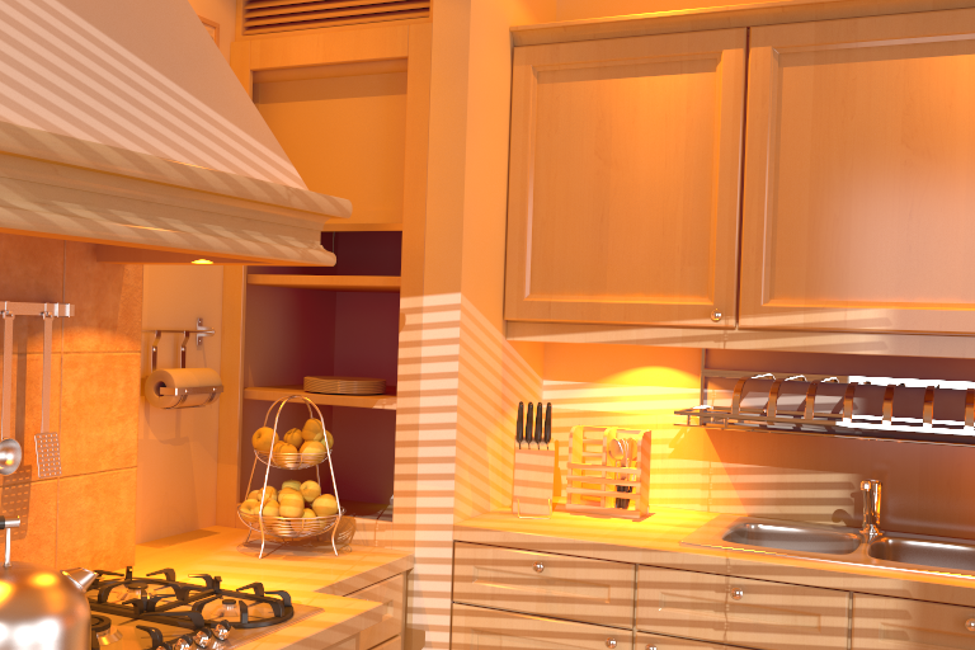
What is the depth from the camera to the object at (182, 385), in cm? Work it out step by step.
Opposite edges: (143, 389), (222, 389)
True span across the view ≈ 19.5 cm
Span in the image = 222 - 143 = 79 px
Focal length ≈ 1130 px
Distance = focal length × true span / span in the image = 1130 × 19.5 / 79 = 278.9 cm
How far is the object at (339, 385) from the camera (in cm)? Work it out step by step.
Opposite edges: (303, 383), (386, 387)
True span across the view ≈ 22.3 cm
Span in the image = √((386 - 303)² + (387 - 383)²) = 83 px
Distance = focal length × true span / span in the image = 1130 × 22.3 / 83 = 303.6 cm
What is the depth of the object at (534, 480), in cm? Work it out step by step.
Opposite edges: (535, 448), (532, 516)
True span across the view ≈ 17.5 cm
Span in the image = √((535 - 532)² + (516 - 448)²) = 68 px
Distance = focal length × true span / span in the image = 1130 × 17.5 / 68 = 290.8 cm
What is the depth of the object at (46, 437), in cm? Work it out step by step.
Opposite edges: (43, 312), (53, 477)
True span across the view ≈ 32.3 cm
Span in the image = √((53 - 43)² + (477 - 312)²) = 165 px
Distance = focal length × true span / span in the image = 1130 × 32.3 / 165 = 221.2 cm
